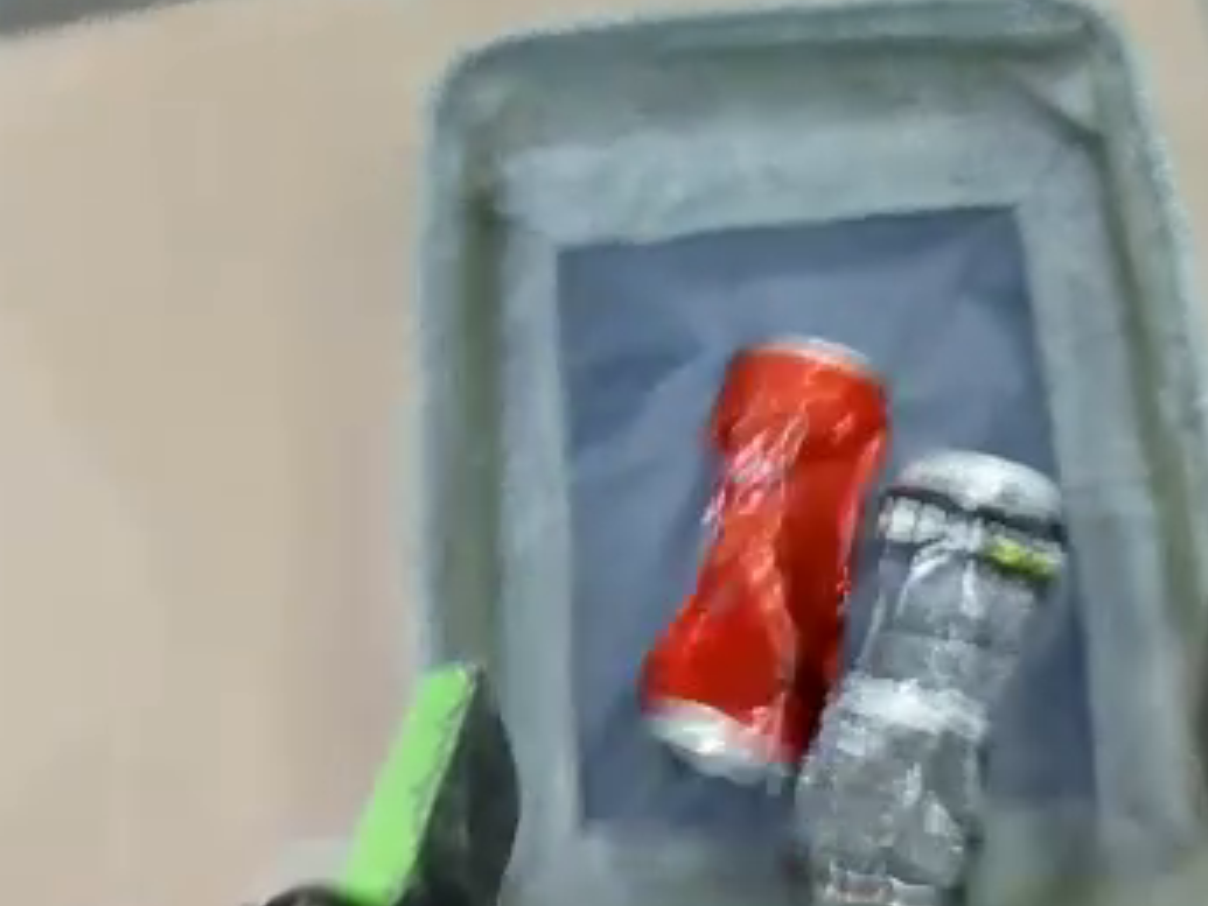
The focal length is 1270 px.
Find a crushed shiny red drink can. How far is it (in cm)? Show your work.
Location: (740, 673)
Edge pixels: (714, 770), (829, 344)
Size in the image = √((829 - 714)² + (770 - 344)²) = 441 px
Actual size ≈ 13.1 cm
Depth = focal length · actual size / size in the image = 1270 · 13.1 / 441 = 37.7 cm
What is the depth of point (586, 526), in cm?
41.2
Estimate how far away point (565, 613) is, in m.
0.401
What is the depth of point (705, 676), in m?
0.350
